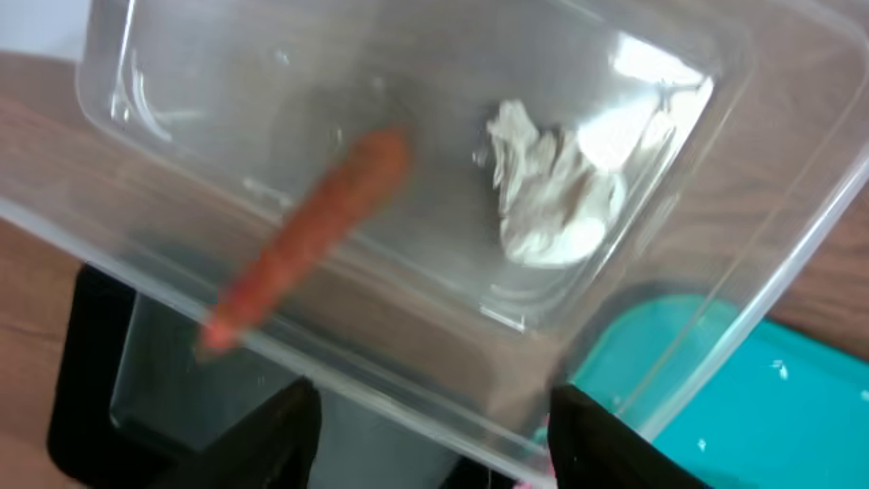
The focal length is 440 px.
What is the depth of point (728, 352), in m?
0.249
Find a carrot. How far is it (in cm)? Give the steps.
Pixel: (360, 184)
Edges: (285, 221), (321, 257)
Apparent size = √((321 - 285)² + (257 - 221)²) = 51 px
Physical size ≈ 3.0 cm
Depth = focal length · physical size / apparent size = 440 · 3.0 / 51 = 25.9 cm
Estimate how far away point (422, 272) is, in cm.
26.6
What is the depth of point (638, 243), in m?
0.241
